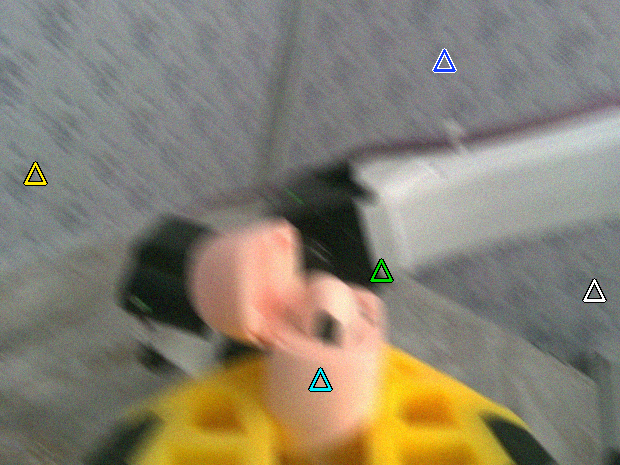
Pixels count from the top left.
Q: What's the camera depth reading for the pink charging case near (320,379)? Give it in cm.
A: 5.7 centimeters
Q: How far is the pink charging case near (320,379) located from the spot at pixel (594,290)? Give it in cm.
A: 70.9 centimeters
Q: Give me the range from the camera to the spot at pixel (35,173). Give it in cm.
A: 48.7 centimeters
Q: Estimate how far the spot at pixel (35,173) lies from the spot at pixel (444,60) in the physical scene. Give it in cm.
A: 62.8 centimeters
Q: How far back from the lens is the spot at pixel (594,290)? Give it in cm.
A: 59.8 centimeters
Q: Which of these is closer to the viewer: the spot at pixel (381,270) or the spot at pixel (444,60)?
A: the spot at pixel (381,270)
